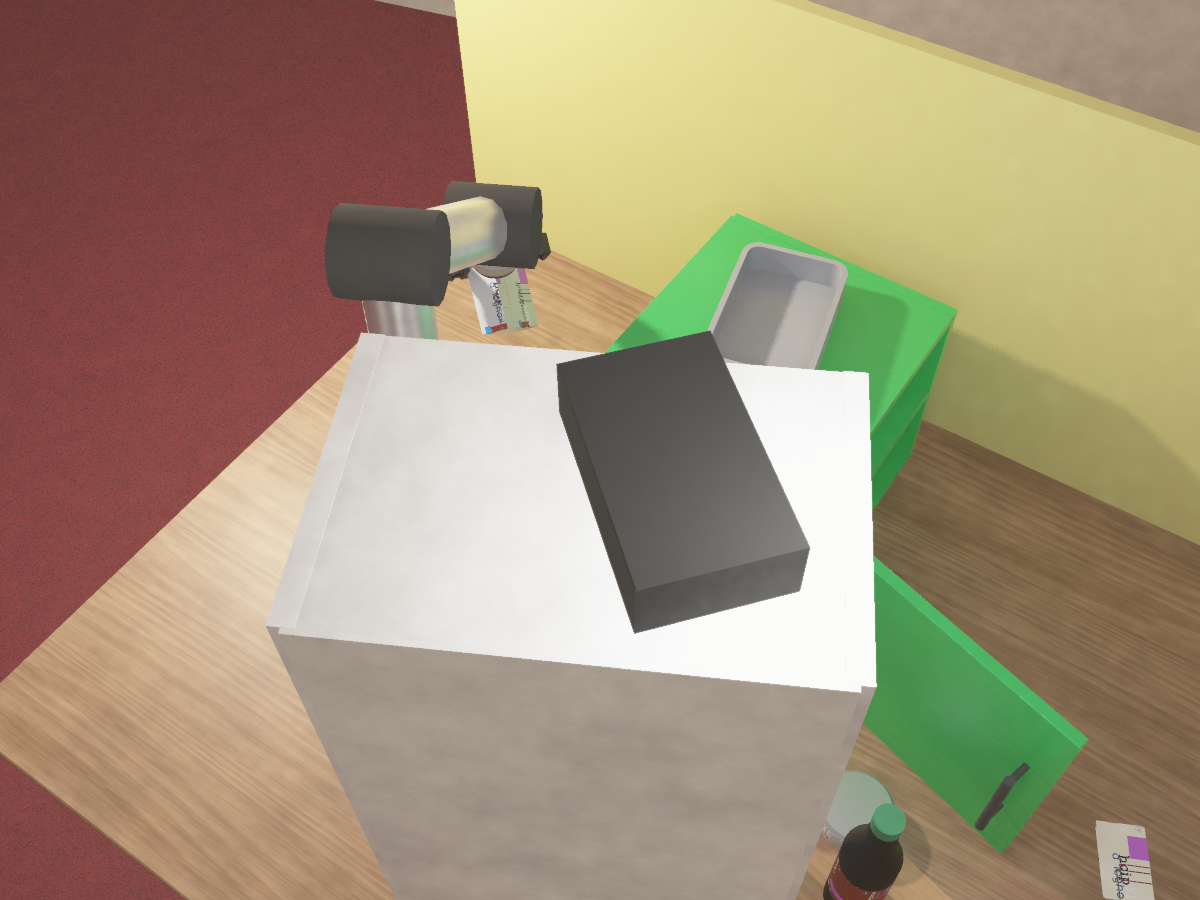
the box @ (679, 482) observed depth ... 629mm
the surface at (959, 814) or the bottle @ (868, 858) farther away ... the surface at (959, 814)
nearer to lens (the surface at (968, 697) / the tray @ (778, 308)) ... the surface at (968, 697)
